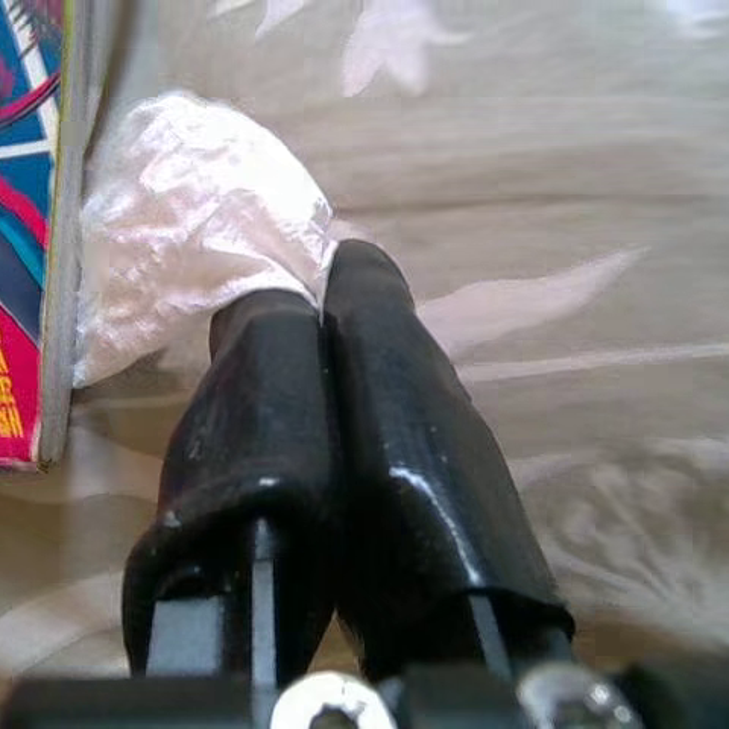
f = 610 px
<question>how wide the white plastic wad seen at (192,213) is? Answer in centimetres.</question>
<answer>Close to 4.4 cm.</answer>
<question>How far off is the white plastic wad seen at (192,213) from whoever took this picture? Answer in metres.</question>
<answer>Estimated at 0.100 m.</answer>
